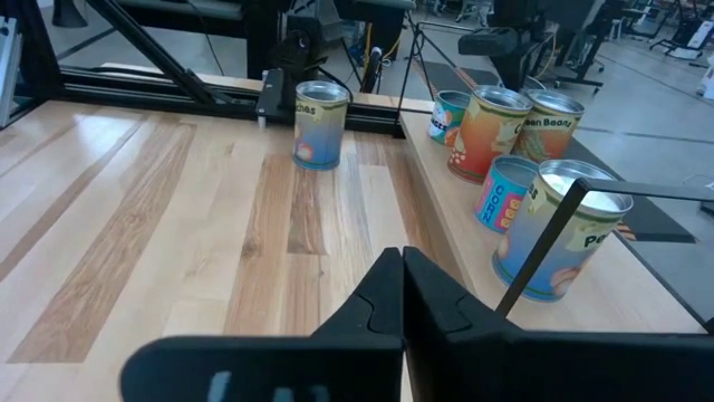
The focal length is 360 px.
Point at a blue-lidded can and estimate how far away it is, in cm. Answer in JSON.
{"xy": [511, 174], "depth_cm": 37.0}
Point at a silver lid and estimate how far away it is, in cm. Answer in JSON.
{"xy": [547, 98], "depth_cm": 43.0}
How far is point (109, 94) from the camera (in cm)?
54.5
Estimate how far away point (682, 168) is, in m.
2.741
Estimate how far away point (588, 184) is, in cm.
19.2
